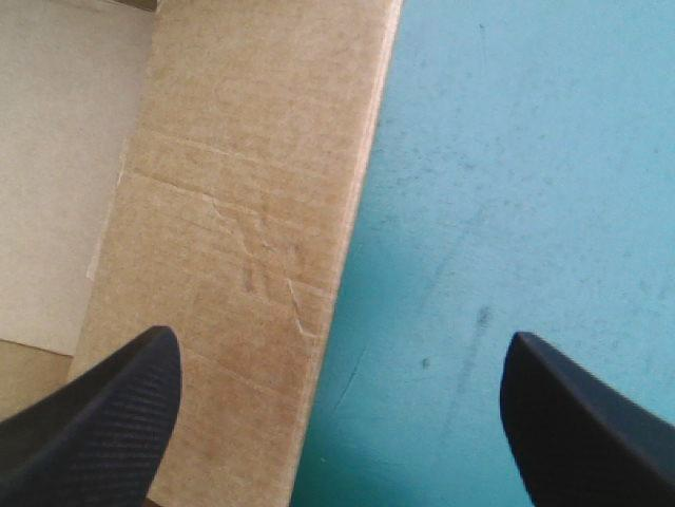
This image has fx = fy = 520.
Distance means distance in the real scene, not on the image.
Pixel (87,195) lies at a distance from pixel (222,138) of about 5.2 in.
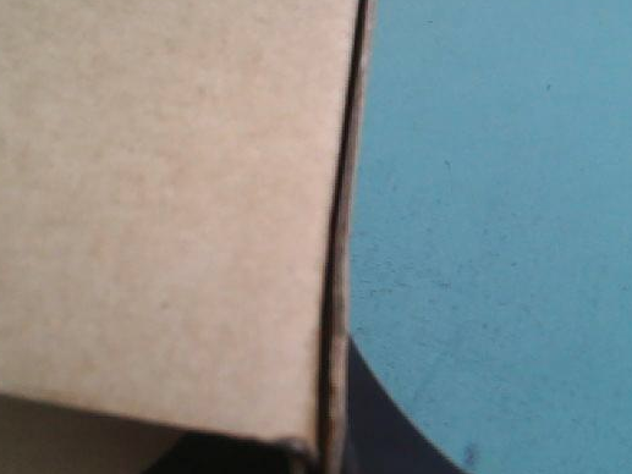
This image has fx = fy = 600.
Pixel (550,242) lies at a distance from pixel (512,80) of about 4.1 in.
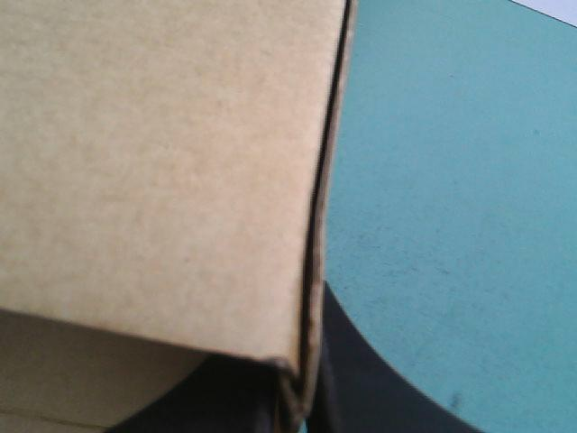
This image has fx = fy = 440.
Pixel (339,290) lies at a distance from pixel (572,395) of about 5.9 in.
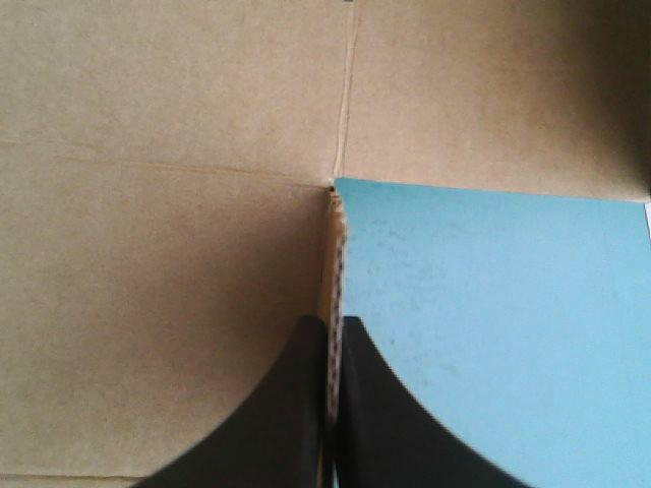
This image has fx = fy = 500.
Pixel (293,374) lies at a distance from pixel (390,414) of about 0.8 in.
